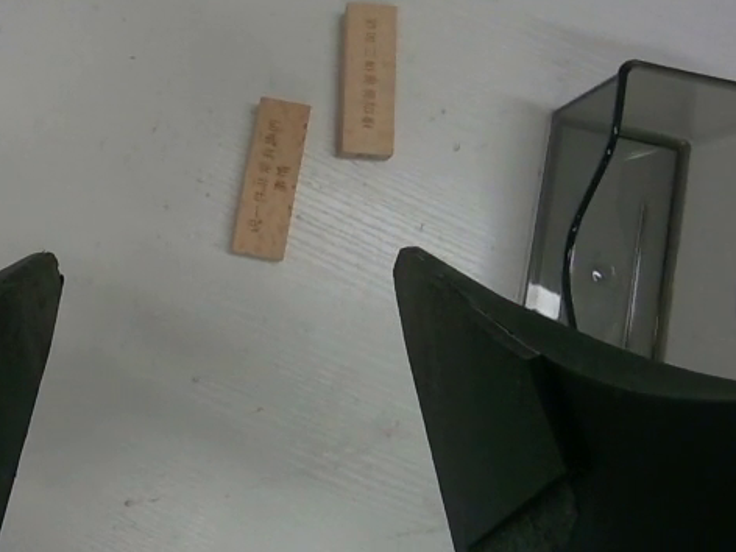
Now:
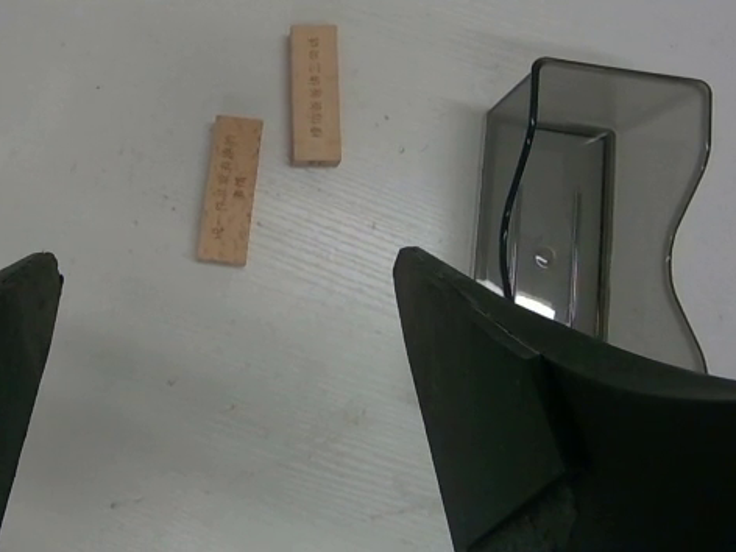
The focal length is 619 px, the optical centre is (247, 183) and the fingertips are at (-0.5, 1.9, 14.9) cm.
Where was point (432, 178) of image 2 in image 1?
[488, 180]
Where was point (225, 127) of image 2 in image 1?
[269, 110]
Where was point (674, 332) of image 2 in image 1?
out of view
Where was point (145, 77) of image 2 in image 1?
[186, 49]
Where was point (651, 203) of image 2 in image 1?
[729, 226]
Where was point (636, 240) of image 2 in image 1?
[708, 264]
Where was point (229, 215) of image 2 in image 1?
[269, 206]
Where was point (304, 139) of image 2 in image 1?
[354, 129]
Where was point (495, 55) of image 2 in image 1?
[565, 50]
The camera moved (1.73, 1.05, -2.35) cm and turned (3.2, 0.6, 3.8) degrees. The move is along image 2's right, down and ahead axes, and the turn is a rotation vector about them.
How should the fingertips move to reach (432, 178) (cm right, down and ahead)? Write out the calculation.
Match in image 1: (488, 180)
Lens distortion: small
Without the rotation = (488, 180) rotated by (-3.2, -0.6, -3.8) degrees = (481, 199)
Shift in x = 481 - 432 = 49 px
Pixels from centre = 481 - 247 = 234 px
Depth = (focal length * move right - pixels from centre * move ahead) / shift = (619 * 1.73 - 234 * (-2.35)) / 49 = (1070.87 - (-549.9)) / 49 = 1620.77 / 49 = 33.1 cm
Right of the camera = (x - centre x) * depth / focal length = (432 - 247) * 33.1 / 619 = 9.9 cm
Down from the camera = (y - centre y) * depth / focal length = (178 - 183) * 33.1 / 619 = -0.3 cm
From the fingertips = (right, down, depth) - fingertips = (9.9, -0.3, 33.1) - (-0.5, 1.9, 14.9) = (10.4, -2.2, 18.2) cm
Between the fingers? no
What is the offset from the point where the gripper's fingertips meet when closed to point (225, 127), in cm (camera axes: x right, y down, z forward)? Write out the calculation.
Match in image 1: (269, 110)
Lens distortion: small
Without the rotation = (269, 110) rotated by (-3.2, -0.6, -3.8) degrees = (259, 144)
Shift in x = 259 - 225 = 34 px
Pixels from centre = 259 - 247 = 12 px
Depth = (focal length * move right - pixels from centre * move ahead) / shift = (619 * 1.73 - 12 * (-2.35)) / 34 = (1070.87 - (-28.2)) / 34 = 1099.07 / 34 = 32.3 cm
Right of the camera = (x - centre x) * depth / focal length = (225 - 247) * 32.3 / 619 = -1.1 cm
Down from the camera = (y - centre y) * depth / focal length = (127 - 183) * 32.3 / 619 = -2.9 cm
From the fingertips = (right, down, depth) - fingertips = (-1.1, -2.9, 32.3) - (-0.5, 1.9, 14.9) = (-0.6, -4.8, 17.4) cm
Between the fingers? no
